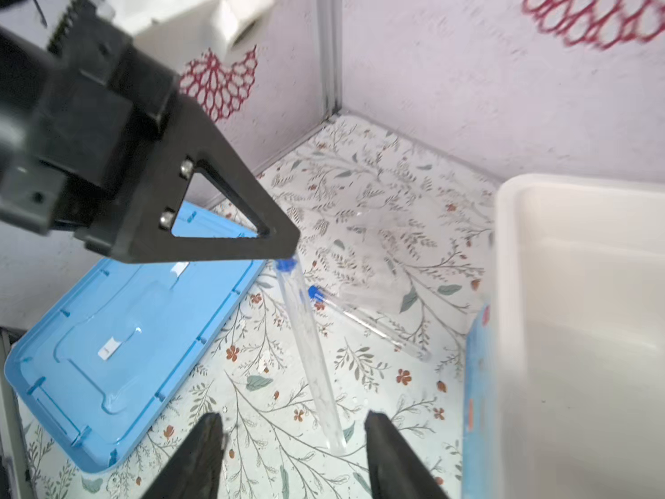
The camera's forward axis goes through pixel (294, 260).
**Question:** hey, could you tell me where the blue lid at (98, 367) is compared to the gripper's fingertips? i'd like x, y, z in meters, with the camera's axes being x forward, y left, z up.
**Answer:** (0.300, 0.257, -0.085)

